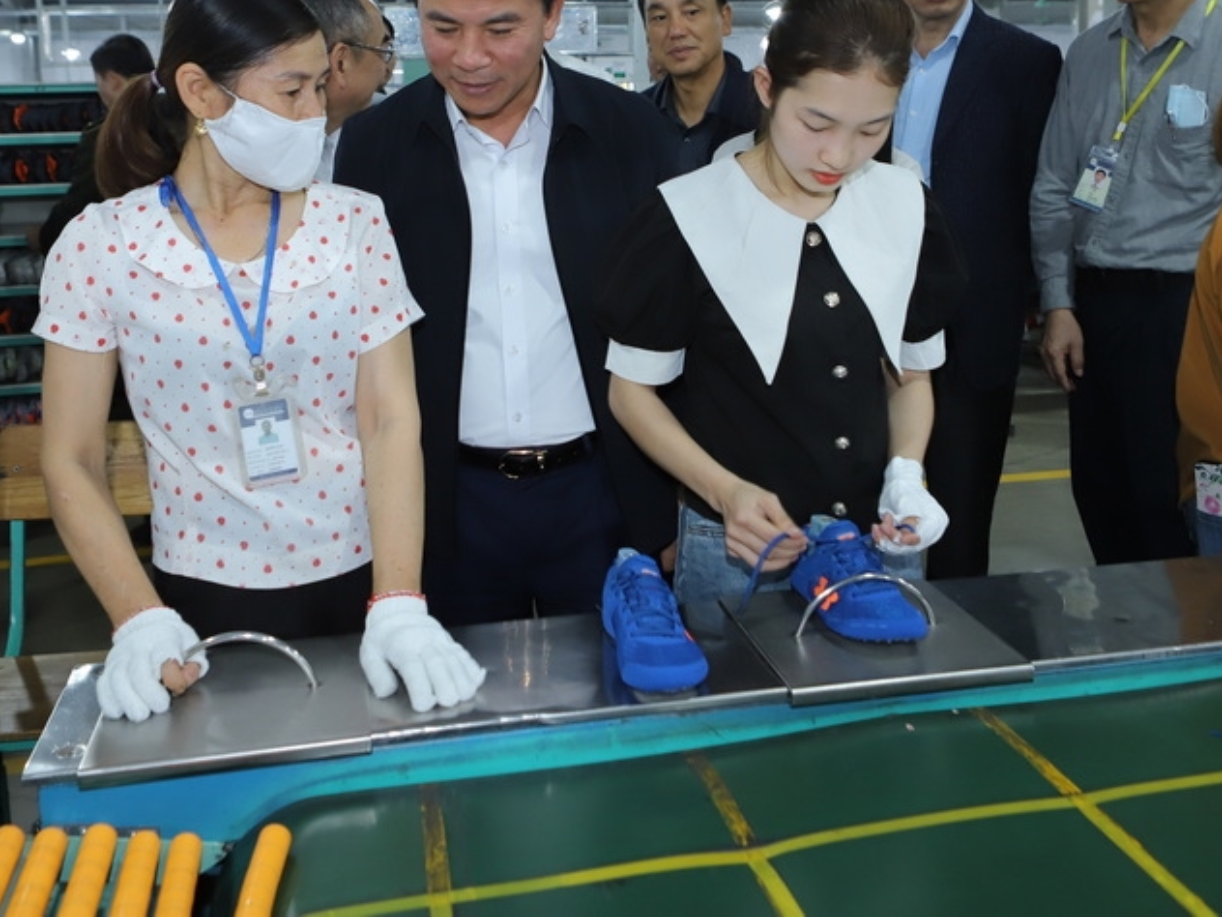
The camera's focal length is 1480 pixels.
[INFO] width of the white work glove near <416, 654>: 0.11 meters
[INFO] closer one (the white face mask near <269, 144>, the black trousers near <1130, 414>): the white face mask
